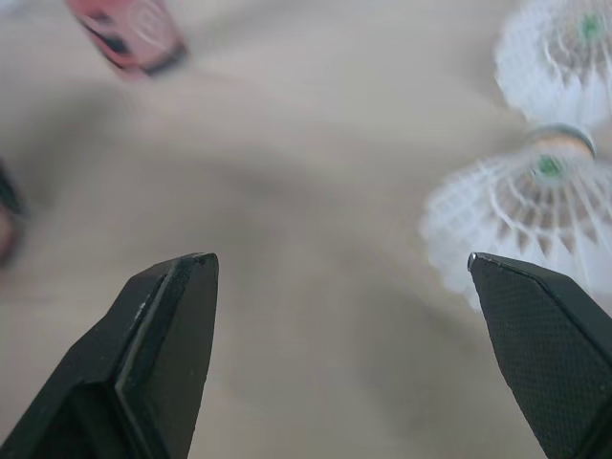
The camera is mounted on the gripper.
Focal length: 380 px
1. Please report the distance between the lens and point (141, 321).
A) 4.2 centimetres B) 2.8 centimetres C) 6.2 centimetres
C) 6.2 centimetres
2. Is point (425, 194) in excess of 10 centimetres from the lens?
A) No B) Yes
B) Yes
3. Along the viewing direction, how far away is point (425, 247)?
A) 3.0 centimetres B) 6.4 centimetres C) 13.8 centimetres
C) 13.8 centimetres
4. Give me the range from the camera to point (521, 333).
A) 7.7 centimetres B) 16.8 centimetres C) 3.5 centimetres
A) 7.7 centimetres
